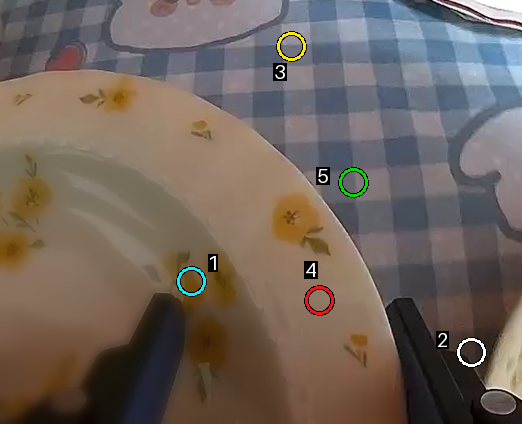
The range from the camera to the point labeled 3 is 23 cm.
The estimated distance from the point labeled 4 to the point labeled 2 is 11 cm.
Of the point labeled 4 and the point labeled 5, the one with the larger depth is the point labeled 5.
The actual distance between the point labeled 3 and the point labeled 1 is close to 15 cm.
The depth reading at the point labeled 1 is 12 cm.
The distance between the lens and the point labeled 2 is 17 cm.
